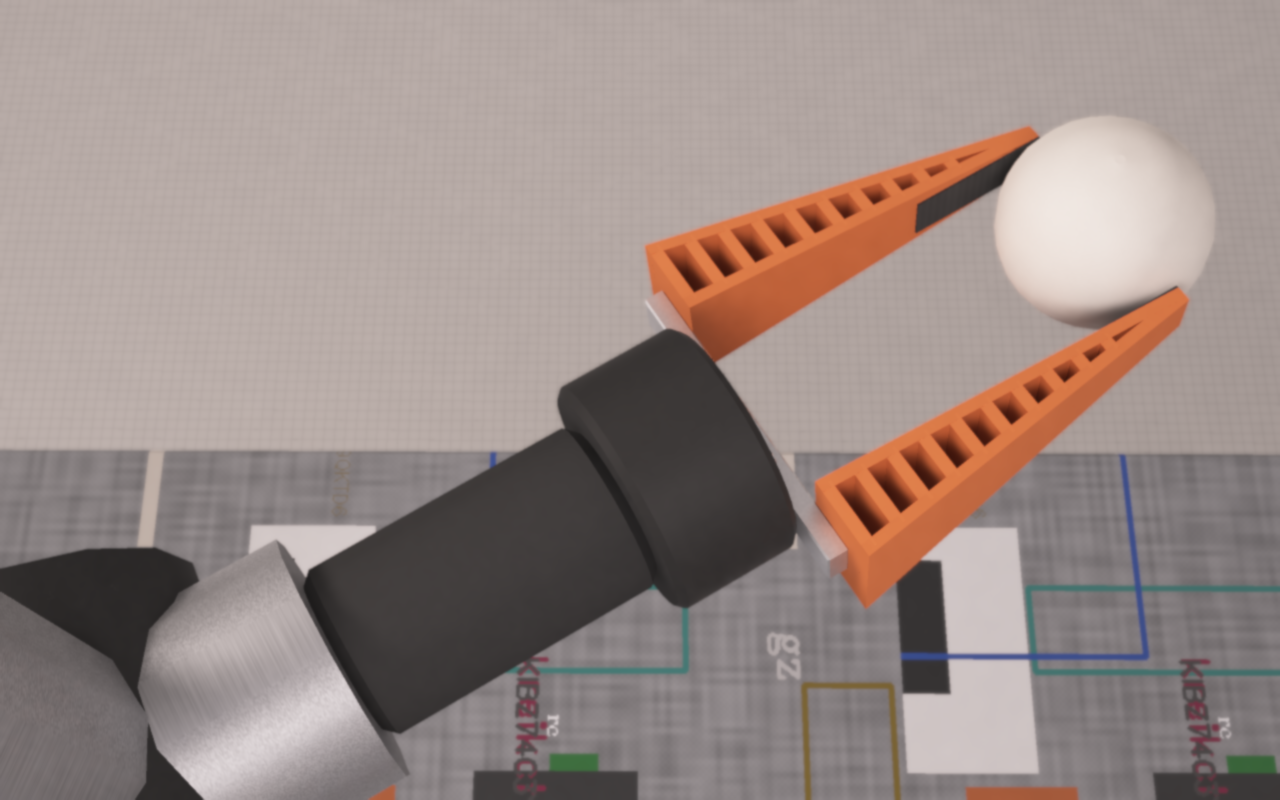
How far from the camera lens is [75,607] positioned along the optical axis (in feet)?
1.21

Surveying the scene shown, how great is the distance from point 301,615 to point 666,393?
9.9 centimetres

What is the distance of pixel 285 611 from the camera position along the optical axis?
371mm

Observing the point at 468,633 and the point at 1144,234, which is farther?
the point at 1144,234

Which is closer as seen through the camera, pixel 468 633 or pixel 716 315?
pixel 468 633

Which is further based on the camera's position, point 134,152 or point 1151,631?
point 134,152

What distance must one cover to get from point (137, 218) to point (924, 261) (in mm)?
691

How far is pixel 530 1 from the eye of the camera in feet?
5.02

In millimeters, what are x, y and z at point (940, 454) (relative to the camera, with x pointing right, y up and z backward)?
(72, -13, -394)

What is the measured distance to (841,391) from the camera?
54.30 inches

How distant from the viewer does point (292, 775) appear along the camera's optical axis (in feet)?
1.21

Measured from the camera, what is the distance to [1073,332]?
140.1cm

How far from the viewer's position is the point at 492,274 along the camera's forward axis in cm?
142.0

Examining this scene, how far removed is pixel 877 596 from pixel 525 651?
89mm

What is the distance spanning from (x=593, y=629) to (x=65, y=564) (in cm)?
32.0

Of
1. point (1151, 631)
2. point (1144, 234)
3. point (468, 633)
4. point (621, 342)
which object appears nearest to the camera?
point (468, 633)

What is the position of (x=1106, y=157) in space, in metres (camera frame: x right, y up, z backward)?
(0.118, 0.061, -0.413)

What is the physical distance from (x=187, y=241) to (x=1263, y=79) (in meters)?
0.98

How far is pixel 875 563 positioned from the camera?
38.8 cm

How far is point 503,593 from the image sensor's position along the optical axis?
0.38m

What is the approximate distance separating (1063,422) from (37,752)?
0.829 feet

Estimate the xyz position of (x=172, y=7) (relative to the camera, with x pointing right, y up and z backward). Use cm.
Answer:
(-43.6, 36.6, -152.5)

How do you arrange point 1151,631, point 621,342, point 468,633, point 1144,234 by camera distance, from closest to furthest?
point 468,633
point 1144,234
point 1151,631
point 621,342
